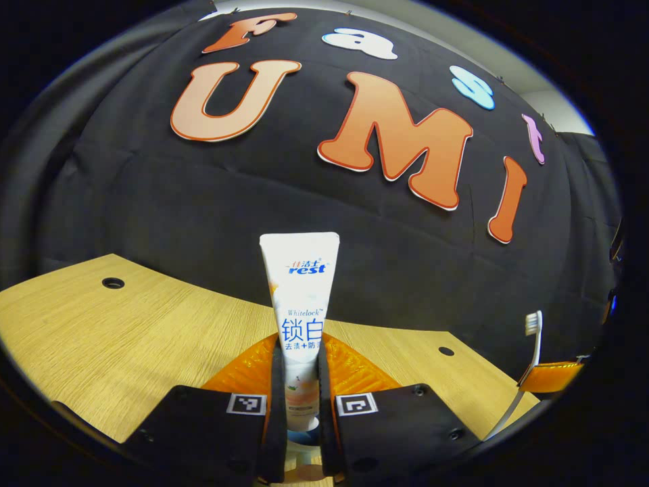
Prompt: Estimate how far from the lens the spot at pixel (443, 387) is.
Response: 308 mm

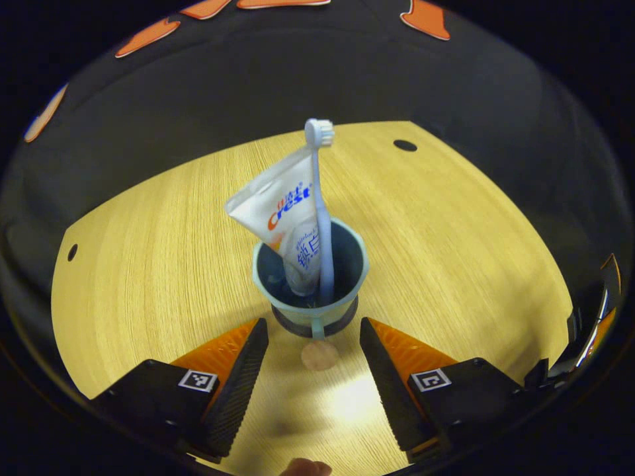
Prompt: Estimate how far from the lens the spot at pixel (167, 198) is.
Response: 332 mm

